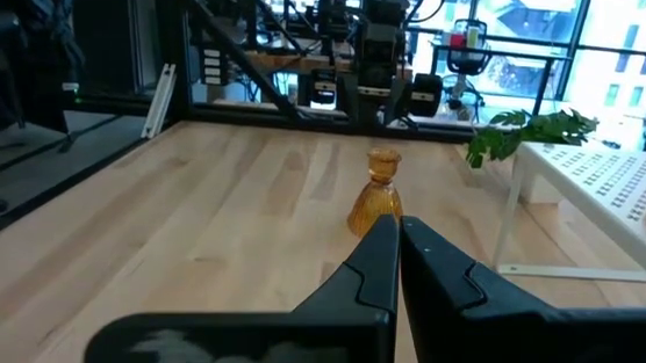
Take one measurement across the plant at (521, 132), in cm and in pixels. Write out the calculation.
Actual size ≈ 16.6 cm
Edges: (468, 145), (586, 118)
Apparent size = √((586 − 468)² + (145 − 118)²) = 121 px
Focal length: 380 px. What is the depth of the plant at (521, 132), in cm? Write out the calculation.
Distance = focal length × actual size ÷ apparent size = 380 × 16.6 ÷ 121 = 52.1 cm
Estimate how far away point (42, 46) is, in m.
0.715
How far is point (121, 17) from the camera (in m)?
2.971
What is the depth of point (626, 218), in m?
0.219
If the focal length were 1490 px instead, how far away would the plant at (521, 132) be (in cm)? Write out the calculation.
Distance = focal length × actual size ÷ apparent size = 1490 × 16.6 ÷ 121 = 204.4 cm
